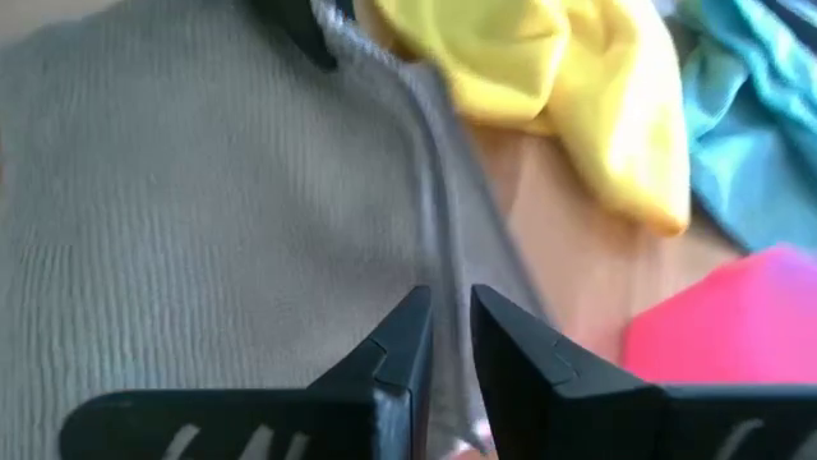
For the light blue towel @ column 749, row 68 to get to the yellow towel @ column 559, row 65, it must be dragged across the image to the left.
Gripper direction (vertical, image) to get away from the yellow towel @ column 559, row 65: down.
